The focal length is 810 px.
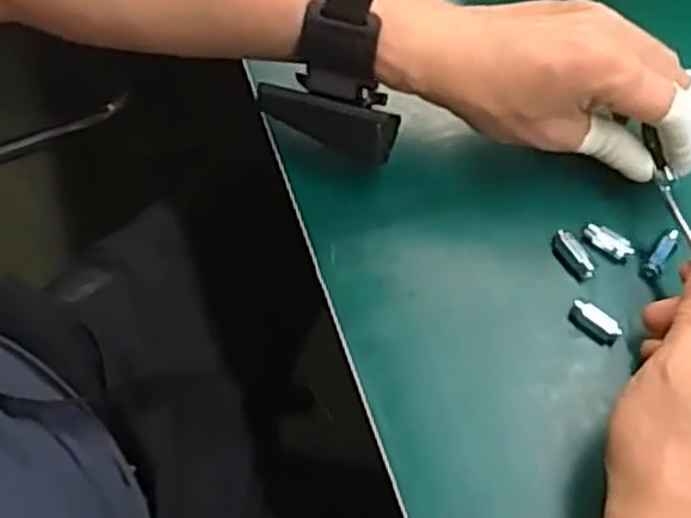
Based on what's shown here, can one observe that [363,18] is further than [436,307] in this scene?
No

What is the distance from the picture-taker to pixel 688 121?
0.36 m

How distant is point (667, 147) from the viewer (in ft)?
1.24

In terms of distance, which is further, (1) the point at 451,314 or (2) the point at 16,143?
(2) the point at 16,143

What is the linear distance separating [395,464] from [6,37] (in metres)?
1.20

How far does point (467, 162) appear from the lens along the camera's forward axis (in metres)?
0.45

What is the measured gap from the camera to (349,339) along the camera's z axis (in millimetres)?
408

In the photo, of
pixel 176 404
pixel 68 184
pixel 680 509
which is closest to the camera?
pixel 680 509

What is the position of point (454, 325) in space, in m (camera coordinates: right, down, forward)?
(0.056, 0.033, 0.408)

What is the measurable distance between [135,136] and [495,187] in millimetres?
1013

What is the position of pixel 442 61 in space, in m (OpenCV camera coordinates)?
(0.046, -0.093, 0.377)

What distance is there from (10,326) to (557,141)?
40.3cm

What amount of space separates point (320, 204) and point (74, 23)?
0.472 feet

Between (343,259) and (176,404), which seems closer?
(343,259)

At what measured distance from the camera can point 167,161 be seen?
1330 millimetres

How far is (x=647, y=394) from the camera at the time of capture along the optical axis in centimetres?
32.0

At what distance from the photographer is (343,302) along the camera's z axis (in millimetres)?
419

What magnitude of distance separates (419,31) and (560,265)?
13.9 centimetres

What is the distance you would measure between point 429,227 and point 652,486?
186mm

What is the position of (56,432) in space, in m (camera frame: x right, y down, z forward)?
(-0.165, 0.101, 0.506)

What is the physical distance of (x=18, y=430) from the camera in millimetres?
478

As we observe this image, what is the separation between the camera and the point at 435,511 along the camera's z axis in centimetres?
36.0

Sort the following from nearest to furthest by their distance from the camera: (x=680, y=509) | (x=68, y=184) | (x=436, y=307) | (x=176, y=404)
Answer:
(x=680, y=509) → (x=436, y=307) → (x=176, y=404) → (x=68, y=184)
